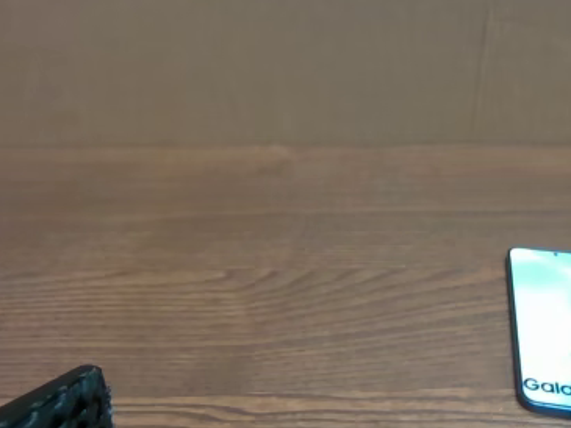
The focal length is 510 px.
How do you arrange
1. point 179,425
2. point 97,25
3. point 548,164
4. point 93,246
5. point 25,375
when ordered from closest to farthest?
point 179,425
point 25,375
point 93,246
point 548,164
point 97,25

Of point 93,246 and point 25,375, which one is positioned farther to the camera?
point 93,246

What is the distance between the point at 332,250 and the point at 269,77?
0.848 feet

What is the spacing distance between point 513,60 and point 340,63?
19.9 cm

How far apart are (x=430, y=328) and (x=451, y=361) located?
0.101 ft

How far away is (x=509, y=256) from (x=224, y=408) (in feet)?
0.791

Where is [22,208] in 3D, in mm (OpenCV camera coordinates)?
(-251, -5, 529)

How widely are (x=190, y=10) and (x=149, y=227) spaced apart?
9.80 inches

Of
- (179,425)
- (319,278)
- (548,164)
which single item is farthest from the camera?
(548,164)

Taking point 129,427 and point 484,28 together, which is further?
point 484,28

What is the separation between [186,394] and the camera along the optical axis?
1.017 feet

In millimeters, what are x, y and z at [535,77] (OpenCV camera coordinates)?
(291, -160, 557)

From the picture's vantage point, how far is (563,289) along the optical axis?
1.128 feet

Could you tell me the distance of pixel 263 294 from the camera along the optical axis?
0.384m

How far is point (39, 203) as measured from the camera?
53.6 centimetres

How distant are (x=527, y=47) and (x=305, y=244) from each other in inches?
13.82

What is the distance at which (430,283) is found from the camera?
0.378 metres

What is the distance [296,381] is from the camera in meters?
0.309

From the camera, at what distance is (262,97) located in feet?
1.989

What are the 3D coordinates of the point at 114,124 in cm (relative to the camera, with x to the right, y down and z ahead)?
(-20.1, -10.8, 64.1)

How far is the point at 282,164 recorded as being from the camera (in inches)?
22.77

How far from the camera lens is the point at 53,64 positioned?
0.614m

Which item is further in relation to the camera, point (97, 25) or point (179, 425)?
point (97, 25)
